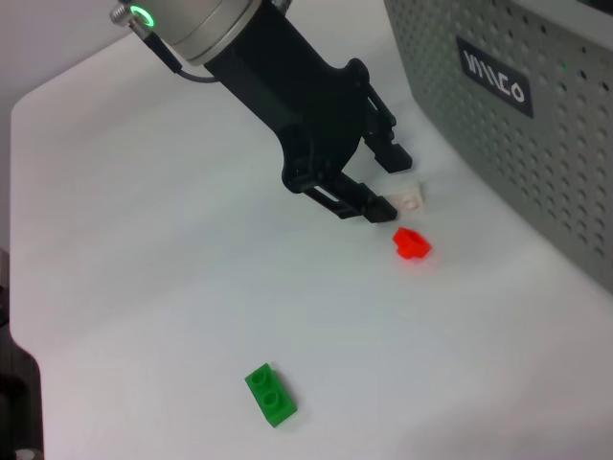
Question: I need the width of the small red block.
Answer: roughly 0.021 m

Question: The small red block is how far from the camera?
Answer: roughly 0.340 m

